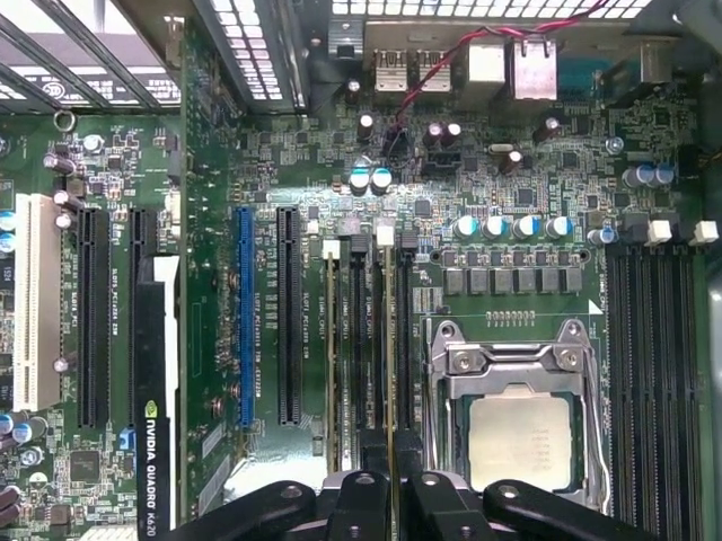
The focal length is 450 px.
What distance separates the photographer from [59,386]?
184mm

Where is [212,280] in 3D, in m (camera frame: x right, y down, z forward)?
(-0.047, 0.001, 0.143)

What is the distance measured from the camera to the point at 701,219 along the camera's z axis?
0.653 ft

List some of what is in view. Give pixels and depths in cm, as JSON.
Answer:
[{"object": "processor socket", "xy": [519, 433], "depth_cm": 18.6}]

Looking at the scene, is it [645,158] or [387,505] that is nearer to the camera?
[387,505]

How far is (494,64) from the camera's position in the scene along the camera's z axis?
0.17 m

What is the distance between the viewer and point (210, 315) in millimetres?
141

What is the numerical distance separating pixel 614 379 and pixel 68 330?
236 millimetres

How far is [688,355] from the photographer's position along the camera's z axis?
0.635 ft

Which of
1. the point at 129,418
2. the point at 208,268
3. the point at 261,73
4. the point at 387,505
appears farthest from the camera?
the point at 129,418

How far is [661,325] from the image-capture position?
0.19 metres

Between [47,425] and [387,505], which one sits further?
[47,425]

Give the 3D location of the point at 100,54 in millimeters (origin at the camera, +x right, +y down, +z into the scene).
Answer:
(-86, -74, 147)

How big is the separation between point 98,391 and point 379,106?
16.9cm

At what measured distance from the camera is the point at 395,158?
19.5cm

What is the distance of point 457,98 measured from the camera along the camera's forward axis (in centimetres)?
18.7

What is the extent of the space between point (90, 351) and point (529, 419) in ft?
0.60

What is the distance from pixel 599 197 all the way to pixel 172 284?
18.0 centimetres
